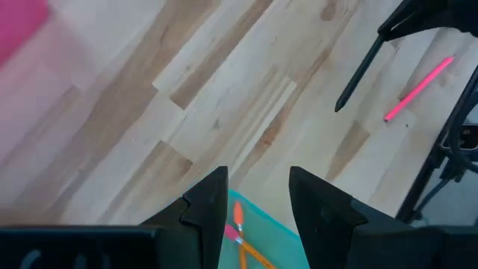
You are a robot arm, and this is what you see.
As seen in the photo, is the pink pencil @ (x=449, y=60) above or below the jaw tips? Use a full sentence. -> The pink pencil @ (x=449, y=60) appears above the jaw tips in the photo.
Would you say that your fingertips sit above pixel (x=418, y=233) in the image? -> Yes.
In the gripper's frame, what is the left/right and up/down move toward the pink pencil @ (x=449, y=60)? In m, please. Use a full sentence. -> In the gripper's frame, pointing the fingers straight at the pink pencil @ (x=449, y=60) calls for a shift of 0.311 meters to the right and 0.040 meters up.
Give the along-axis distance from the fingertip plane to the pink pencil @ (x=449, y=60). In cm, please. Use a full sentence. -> The gripper's remaining advance to be level with the pink pencil @ (x=449, y=60) is 29.3 centimeters.
